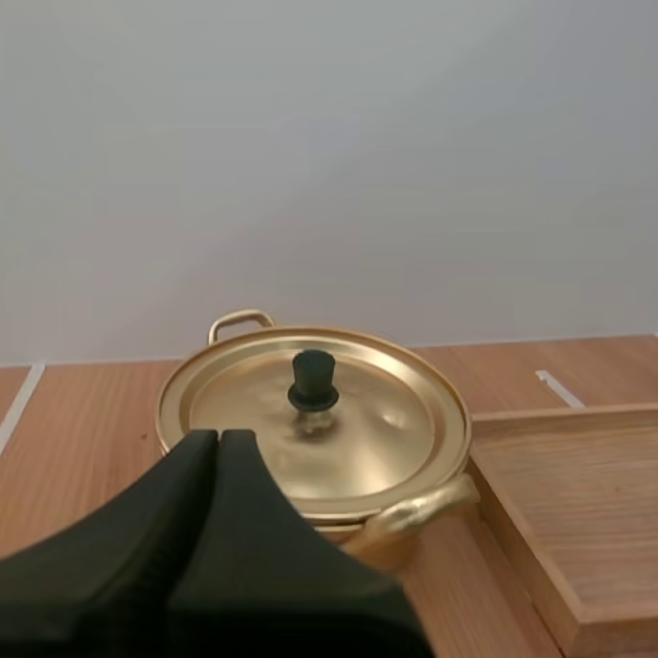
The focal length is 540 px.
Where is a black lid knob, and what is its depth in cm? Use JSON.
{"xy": [312, 394], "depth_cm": 28.6}
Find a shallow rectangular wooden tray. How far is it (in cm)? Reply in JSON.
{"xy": [597, 495], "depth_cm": 32.9}
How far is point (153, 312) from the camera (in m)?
0.482
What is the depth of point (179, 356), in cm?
50.5
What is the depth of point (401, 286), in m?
0.498
